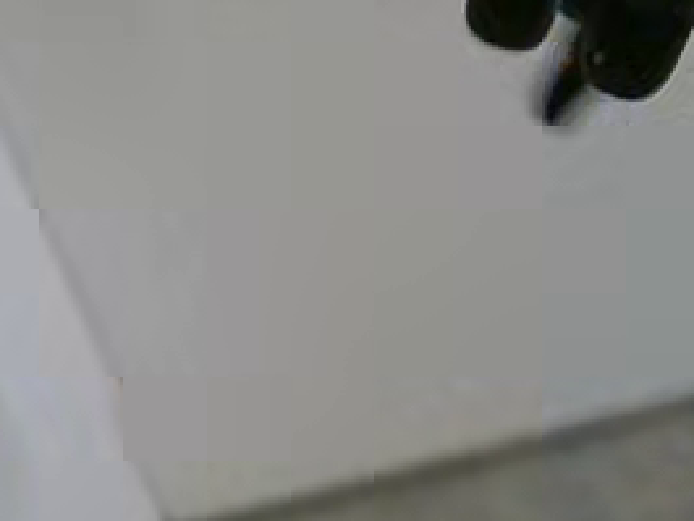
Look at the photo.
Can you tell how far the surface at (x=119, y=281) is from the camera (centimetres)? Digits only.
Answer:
66
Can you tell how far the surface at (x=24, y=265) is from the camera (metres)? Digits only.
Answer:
0.56
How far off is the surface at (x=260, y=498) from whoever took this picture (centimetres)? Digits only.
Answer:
80
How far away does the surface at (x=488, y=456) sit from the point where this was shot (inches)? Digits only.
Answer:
32
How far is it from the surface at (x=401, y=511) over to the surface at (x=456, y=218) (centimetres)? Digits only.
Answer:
24
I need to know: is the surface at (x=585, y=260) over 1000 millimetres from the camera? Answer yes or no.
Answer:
No
